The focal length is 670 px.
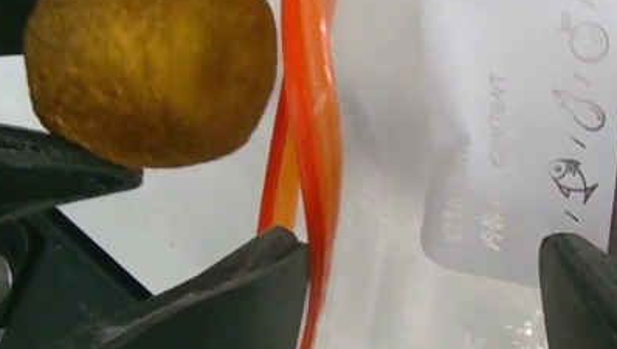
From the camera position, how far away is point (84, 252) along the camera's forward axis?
1.316 feet

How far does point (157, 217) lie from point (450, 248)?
9.00 inches

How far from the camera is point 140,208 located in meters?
0.376

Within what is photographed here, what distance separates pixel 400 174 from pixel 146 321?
198 millimetres

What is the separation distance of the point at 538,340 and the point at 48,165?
18.5 cm

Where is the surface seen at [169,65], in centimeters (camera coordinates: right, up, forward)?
(-2.8, 2.2, 14.5)

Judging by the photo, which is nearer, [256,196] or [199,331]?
[199,331]

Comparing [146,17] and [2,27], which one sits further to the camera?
[2,27]

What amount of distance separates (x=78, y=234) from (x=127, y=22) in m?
0.281

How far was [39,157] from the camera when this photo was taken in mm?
168

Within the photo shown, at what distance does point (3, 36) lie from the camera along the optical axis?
0.201m

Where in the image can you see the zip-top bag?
(509, 103)

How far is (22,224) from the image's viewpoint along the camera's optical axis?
42.1cm

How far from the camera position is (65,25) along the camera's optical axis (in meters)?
0.154

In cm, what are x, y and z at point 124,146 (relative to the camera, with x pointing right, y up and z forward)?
(-4.0, 0.6, 16.0)

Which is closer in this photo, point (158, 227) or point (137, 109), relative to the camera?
point (137, 109)

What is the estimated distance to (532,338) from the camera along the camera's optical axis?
255mm

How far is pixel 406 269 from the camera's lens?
286 millimetres
